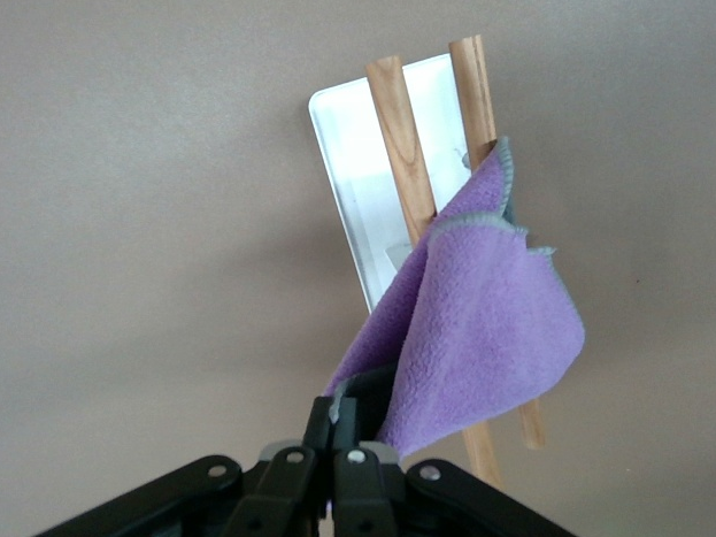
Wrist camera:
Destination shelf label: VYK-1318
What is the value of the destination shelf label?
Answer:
The destination shelf label is VYK-1318.
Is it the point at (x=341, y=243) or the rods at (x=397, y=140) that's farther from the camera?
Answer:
The point at (x=341, y=243).
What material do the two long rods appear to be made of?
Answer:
Light-coloured wood.
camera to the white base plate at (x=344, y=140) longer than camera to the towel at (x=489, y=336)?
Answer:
Yep.
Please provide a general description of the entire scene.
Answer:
A black gripper at the bottom of the view is at the lower end of a purple cloth with grey stitched edging. The cloth lies across two wooden rods, with a white rectangular base behind them. The background is a plain greyish-beige surface.
